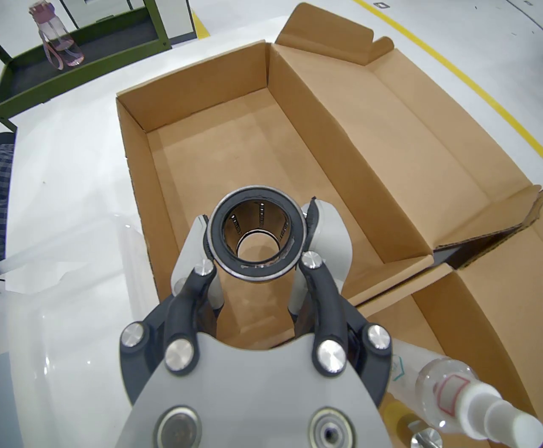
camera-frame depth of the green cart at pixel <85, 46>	76 cm
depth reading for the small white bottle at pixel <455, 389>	8 cm
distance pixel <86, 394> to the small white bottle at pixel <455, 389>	31 cm
